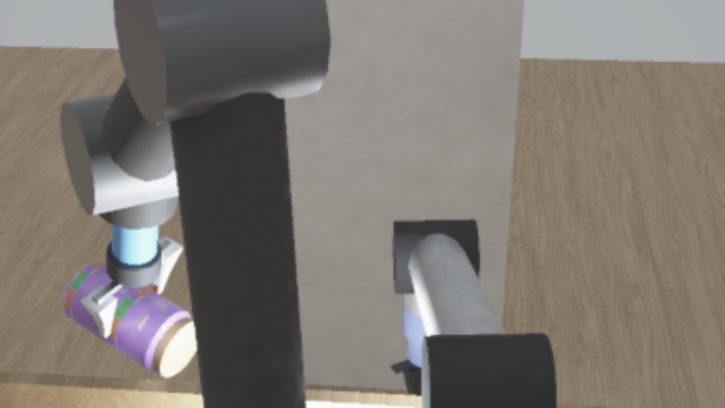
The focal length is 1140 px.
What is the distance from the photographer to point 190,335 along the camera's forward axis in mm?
1237

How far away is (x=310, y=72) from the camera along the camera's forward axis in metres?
0.797

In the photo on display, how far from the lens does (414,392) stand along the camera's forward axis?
1.453m

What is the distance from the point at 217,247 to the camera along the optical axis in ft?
2.713

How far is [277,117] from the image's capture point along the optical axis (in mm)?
813

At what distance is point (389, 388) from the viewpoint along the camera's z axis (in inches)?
113.54

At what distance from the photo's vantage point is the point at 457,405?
2.859 ft
